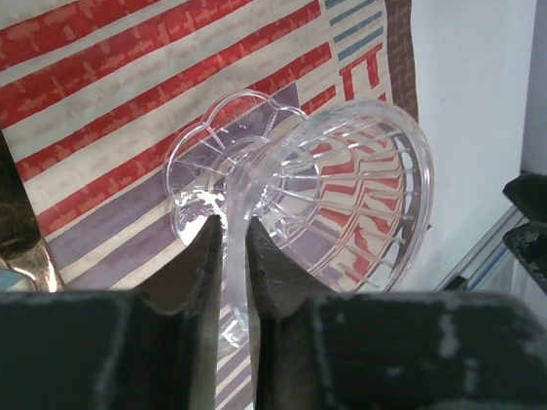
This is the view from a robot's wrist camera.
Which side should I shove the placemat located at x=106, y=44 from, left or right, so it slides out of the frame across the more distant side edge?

left

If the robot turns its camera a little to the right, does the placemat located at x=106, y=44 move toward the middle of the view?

no

